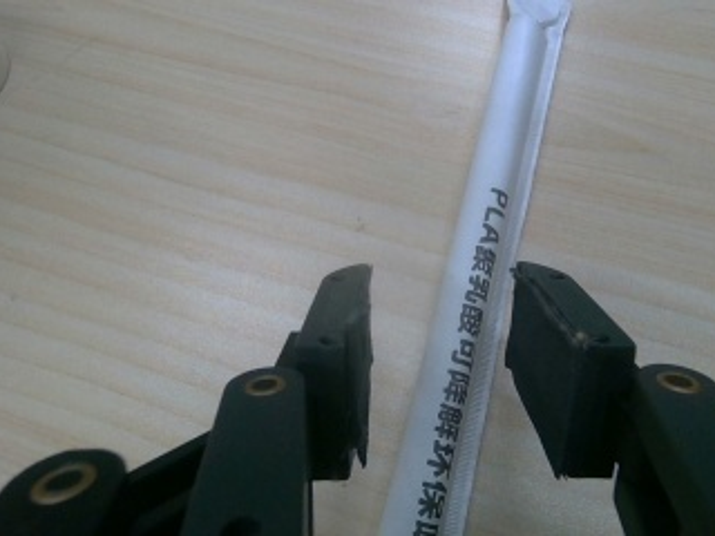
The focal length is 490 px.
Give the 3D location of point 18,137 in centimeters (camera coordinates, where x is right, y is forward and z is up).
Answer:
(-11.4, 17.3, 4.4)

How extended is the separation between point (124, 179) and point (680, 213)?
0.562ft

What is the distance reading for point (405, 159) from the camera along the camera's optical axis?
15.2 centimetres

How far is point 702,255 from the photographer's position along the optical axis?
128 millimetres

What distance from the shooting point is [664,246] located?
0.429 ft

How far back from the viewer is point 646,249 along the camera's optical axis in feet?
0.43

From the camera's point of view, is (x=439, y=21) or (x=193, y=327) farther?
(x=439, y=21)

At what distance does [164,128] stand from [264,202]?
0.05 metres

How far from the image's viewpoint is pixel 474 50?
0.550 feet

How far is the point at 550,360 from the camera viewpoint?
0.253ft

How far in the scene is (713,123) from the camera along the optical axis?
14.5 centimetres

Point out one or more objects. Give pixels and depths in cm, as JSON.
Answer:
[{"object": "wrapped straw", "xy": [490, 278], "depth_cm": 12.5}]

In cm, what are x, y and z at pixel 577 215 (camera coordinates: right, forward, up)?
(6.5, 13.8, 1.5)

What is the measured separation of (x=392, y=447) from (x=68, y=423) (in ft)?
0.28

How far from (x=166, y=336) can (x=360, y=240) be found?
6.0 centimetres

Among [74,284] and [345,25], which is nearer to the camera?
[74,284]

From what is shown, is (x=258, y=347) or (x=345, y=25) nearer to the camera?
(x=258, y=347)

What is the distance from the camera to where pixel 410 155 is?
0.501 ft
